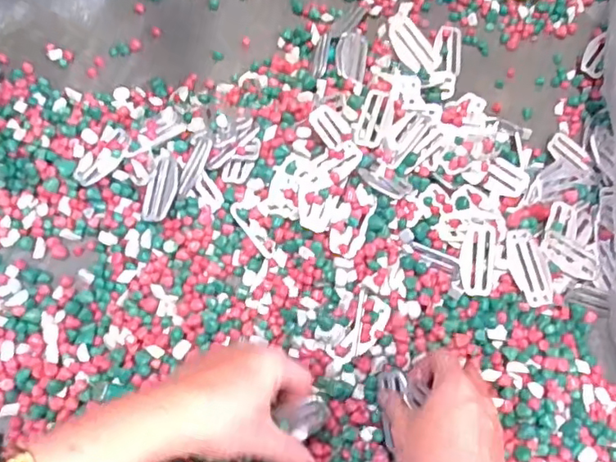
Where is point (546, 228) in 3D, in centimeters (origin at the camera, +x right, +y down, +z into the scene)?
(20.9, -0.3, 48.7)

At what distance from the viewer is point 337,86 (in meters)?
0.529

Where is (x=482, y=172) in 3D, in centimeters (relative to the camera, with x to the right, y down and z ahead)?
(15.2, -5.1, 48.6)

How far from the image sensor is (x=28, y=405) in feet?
1.502

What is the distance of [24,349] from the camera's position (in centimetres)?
46.5

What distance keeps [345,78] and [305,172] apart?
113 mm

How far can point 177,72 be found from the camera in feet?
1.828

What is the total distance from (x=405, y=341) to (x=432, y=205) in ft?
0.389

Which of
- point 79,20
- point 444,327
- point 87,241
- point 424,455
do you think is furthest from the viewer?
point 79,20

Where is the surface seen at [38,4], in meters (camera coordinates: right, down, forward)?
(-0.261, -0.220, 0.565)

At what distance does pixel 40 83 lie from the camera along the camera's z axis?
0.544 metres

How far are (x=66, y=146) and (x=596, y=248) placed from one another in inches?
18.73

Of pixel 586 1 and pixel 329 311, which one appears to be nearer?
pixel 329 311

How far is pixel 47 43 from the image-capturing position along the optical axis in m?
0.562

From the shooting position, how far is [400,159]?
18.93 inches

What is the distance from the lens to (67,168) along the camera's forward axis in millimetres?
503

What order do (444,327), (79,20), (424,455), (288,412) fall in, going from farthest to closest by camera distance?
(79,20) > (444,327) > (288,412) > (424,455)

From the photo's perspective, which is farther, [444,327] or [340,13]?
[340,13]

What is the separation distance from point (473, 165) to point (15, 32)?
45.7 centimetres

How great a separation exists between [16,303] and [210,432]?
0.241m

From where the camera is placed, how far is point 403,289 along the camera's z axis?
1.519 feet

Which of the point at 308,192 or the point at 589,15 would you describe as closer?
the point at 308,192

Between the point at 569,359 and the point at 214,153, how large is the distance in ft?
1.139
